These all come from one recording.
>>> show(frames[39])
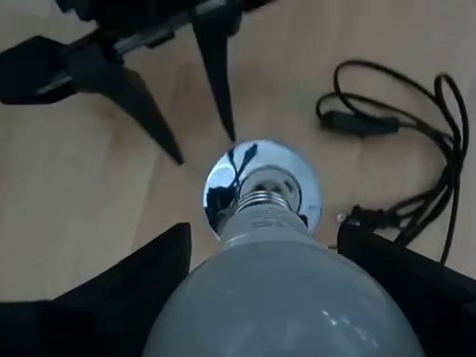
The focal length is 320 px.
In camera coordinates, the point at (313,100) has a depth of 281 mm.
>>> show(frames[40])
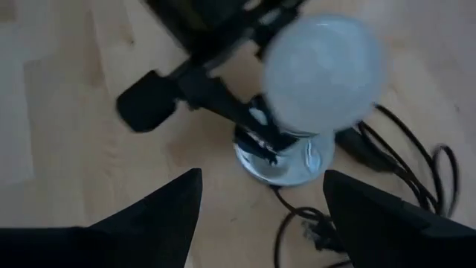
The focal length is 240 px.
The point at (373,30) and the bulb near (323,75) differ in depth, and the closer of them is the bulb near (323,75).
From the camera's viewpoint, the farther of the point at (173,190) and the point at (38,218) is the point at (38,218).
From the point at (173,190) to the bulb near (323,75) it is 88 mm.
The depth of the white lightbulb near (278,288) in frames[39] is 60 mm.
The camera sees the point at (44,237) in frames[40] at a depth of 36 mm.
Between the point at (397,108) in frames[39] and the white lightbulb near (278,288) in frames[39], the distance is 269 mm.
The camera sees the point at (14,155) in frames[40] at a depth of 242 mm.
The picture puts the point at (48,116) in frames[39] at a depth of 276 mm.
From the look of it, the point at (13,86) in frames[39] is 171 mm from the camera.
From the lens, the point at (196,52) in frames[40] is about 168 mm away.
